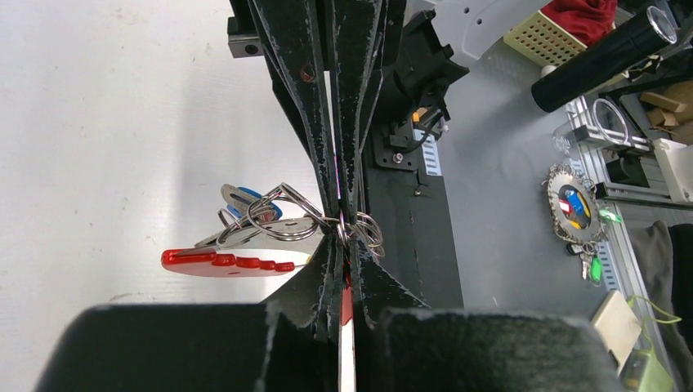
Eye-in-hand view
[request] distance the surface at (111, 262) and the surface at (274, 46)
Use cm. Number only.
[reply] 29
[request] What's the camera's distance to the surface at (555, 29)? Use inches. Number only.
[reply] 26
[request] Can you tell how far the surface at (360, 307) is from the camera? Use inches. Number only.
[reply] 3
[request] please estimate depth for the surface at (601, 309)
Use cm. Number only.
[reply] 58
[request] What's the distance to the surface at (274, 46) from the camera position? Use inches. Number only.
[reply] 4
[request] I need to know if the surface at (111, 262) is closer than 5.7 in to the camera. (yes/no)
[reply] no
